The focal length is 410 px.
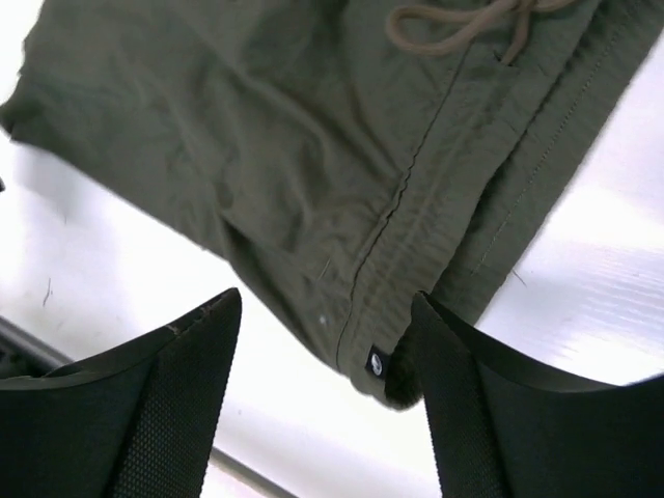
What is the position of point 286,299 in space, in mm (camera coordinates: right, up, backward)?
(-40, -39, -302)

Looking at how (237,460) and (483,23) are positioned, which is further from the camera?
(237,460)

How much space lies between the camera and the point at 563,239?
22.4 cm

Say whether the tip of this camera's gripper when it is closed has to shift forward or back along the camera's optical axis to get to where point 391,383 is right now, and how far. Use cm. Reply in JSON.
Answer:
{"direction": "forward", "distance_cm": 8.9}

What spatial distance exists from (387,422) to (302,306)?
4.11 inches

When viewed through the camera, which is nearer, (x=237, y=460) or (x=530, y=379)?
(x=530, y=379)

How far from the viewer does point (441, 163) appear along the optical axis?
232mm

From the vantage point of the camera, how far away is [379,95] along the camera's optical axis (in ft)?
0.823

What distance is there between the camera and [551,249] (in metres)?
0.227

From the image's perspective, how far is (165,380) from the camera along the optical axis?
0.087 metres

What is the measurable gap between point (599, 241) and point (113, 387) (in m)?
0.232

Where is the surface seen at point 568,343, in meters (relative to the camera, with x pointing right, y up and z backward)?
(0.130, -0.056, -0.232)

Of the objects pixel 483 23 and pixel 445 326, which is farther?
pixel 483 23

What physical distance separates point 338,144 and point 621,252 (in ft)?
0.551

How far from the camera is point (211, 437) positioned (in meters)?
0.117

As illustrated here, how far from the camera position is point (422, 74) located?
239 millimetres

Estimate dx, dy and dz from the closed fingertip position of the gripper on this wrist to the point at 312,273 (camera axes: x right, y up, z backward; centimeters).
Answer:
(-1.4, 0.0, -12.9)

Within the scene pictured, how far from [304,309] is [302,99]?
0.144 metres

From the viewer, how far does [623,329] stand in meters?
0.219

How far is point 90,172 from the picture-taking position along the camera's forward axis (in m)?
0.388

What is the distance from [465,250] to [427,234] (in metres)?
0.025

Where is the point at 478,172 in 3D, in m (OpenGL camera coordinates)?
(0.075, 0.040, -0.223)

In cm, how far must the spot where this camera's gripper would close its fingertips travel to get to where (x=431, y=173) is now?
12.1

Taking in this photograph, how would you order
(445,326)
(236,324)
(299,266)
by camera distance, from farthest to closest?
(299,266)
(236,324)
(445,326)

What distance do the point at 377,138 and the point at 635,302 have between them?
17.0 centimetres

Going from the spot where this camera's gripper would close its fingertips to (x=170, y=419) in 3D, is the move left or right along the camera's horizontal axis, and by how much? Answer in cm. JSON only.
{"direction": "left", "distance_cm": 3.2}

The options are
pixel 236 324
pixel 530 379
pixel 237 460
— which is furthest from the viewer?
pixel 237 460
